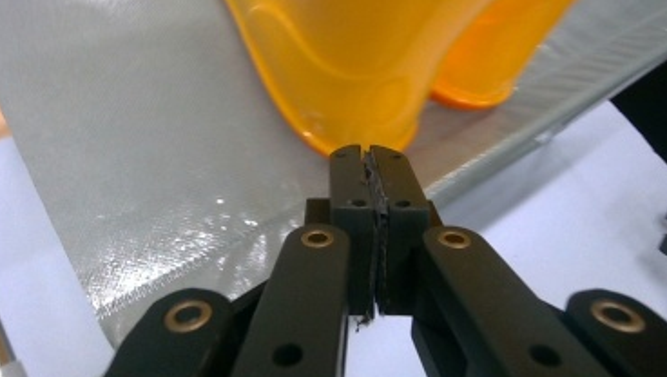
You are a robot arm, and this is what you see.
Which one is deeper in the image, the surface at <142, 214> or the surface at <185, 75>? the surface at <185, 75>
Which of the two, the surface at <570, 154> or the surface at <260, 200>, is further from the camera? the surface at <570, 154>
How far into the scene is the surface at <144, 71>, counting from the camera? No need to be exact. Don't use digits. eighteen centimetres
